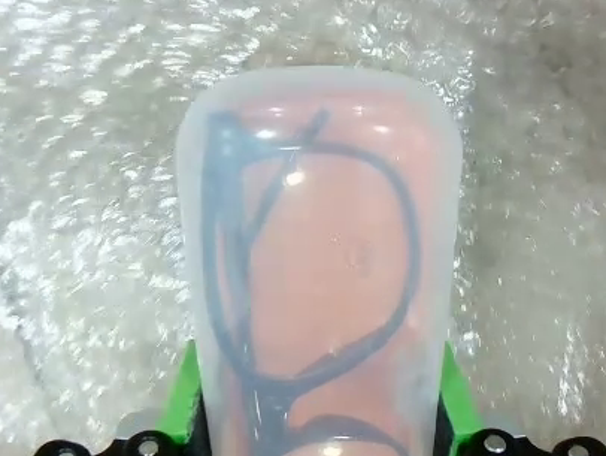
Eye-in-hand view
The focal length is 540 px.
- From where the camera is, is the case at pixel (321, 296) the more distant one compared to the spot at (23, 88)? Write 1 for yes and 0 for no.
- 0
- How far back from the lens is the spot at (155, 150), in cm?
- 15cm from the camera.
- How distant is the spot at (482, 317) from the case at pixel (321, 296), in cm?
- approx 6cm
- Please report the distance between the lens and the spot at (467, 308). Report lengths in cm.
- Roughly 15cm from the viewpoint.
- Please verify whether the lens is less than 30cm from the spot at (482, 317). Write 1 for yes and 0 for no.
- 1
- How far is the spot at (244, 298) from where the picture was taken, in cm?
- It's about 12cm away.
